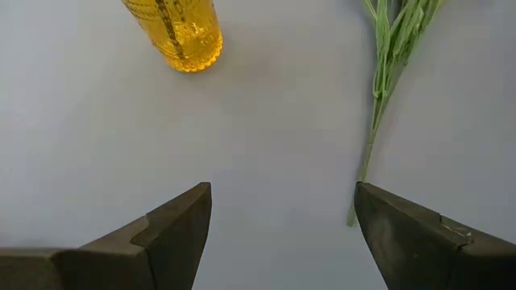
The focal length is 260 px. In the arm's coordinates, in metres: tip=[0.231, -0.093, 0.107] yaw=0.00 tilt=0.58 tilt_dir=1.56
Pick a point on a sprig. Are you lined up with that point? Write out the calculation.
Sprig: pixel (398, 33)
Going straight down, the gripper lands at: (271, 201)
Gap right in the picture ≈ 0.117 m
Gap up in the picture ≈ 0.150 m
Picture right, in the arm's axes = (cos(yaw), sin(yaw)) = (cos(0.00), sin(0.00)) = (1.000, 0.000)
Picture up, in the arm's axes = (-sin(yaw), cos(yaw)) = (0.000, 1.000)
Move = gap right × picture right + gap up × picture up = 0.117 × (1.000, 0.000) + 0.150 × (0.000, 1.000) = (0.117, 0.150) m
Target = tip + move = (0.231, -0.093) + (0.117, 0.150) = (0.348, 0.057) m
Distance to move = √(0.117² + 0.150²) = 0.190 m
Lined up (within 0.02 m)? 0.190 ≥ 0.02, so no
